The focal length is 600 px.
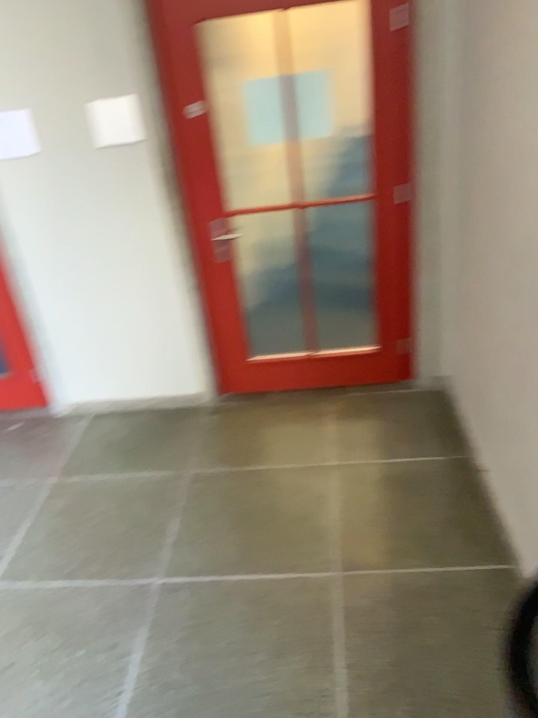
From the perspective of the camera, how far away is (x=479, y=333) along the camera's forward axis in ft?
8.52

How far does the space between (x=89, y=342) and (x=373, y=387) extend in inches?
65.7

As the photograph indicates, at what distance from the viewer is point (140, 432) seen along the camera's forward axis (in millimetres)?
3396

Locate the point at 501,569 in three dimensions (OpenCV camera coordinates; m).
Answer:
(0.88, 0.81, 2.27)

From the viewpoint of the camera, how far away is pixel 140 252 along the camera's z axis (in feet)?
10.5

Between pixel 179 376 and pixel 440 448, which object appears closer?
pixel 440 448

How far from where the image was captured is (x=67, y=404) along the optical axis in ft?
12.0

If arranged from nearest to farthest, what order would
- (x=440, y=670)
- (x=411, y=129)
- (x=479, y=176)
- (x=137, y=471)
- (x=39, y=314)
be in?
(x=440, y=670), (x=479, y=176), (x=411, y=129), (x=137, y=471), (x=39, y=314)

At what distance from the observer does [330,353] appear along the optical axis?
3506 millimetres

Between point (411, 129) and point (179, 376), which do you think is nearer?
point (411, 129)

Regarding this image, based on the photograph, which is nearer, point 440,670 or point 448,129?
point 440,670

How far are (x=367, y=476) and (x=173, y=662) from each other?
1193 mm

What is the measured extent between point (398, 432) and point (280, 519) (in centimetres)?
84

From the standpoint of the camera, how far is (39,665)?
7.07 ft

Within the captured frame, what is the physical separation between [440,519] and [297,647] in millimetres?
836

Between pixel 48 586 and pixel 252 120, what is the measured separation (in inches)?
90.5

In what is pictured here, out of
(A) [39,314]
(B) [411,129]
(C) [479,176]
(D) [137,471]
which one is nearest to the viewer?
(C) [479,176]

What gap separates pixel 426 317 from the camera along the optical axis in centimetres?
331

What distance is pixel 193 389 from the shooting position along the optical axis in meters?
3.59

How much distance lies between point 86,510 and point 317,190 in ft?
6.40

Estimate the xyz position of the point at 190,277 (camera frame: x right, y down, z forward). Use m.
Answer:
(-0.43, -0.43, 3.26)

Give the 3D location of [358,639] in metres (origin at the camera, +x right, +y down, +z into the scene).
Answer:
(0.31, 0.98, 2.08)

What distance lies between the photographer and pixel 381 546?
2.43 meters
